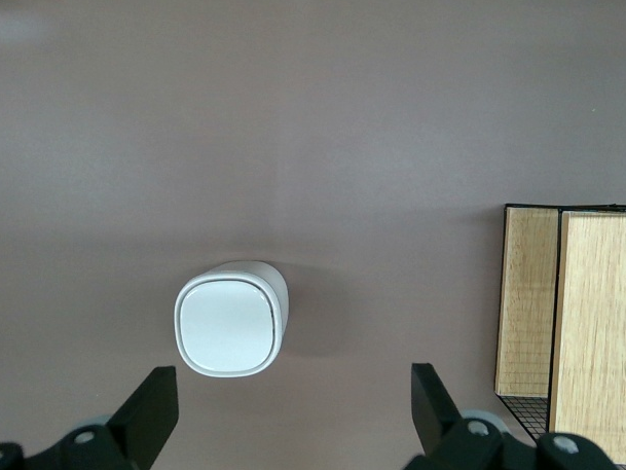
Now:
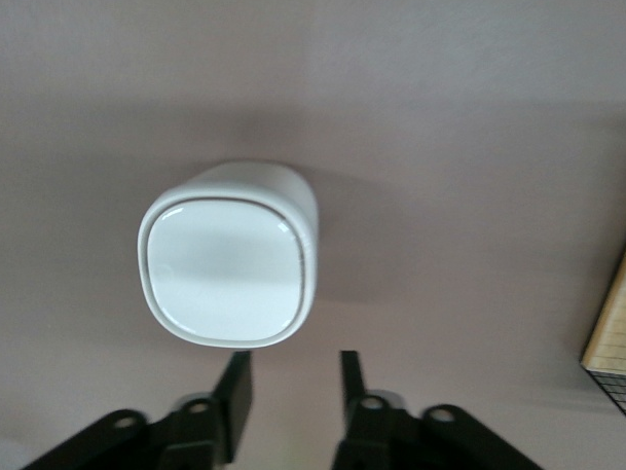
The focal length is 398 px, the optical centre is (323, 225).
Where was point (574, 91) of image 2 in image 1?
[439, 202]
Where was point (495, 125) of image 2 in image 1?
[396, 226]
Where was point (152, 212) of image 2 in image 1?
[184, 292]
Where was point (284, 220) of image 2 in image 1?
[261, 290]
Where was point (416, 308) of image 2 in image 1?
[365, 357]
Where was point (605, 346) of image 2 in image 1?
[505, 373]
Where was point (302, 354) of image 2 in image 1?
[286, 402]
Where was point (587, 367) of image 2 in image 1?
[498, 393]
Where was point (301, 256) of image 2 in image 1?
[271, 311]
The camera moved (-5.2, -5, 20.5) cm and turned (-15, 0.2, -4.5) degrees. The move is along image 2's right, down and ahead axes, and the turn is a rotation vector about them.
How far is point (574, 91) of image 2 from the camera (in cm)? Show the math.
In image 1: (439, 202)
Lens distortion: small
Corrected for the turn = (439, 202) rotated by (15, -0.2, 4.5) degrees = (449, 103)
Shift in x = 449 - 574 = -125 px
Pixels from centre = 449 - 323 = 126 px
Depth = (focal length × move right - pixels from centre × move ahead) / shift = (398 × (-5.2) - 126 × 20.5) / (-125) = (-2069.6 - 2583) / (-125) = -4652.6 / (-125) = 37.2 cm
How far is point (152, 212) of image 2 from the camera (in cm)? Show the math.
In image 1: (184, 292)
Lens distortion: small
Corrected for the turn = (184, 292) rotated by (15, -0.2, 4.5) degrees = (183, 176)
Shift in y = 176 - 212 = -36 px
Pixels from centre = 176 - 225 = -49 px
Depth = (focal length × move down - pixels from centre × move ahead) / shift = (398 × (-5) - (-49) × 20.5) / (-36) = (-1990 - (-1004.5)) / (-36) = -985.5 / (-36) = 27.4 cm
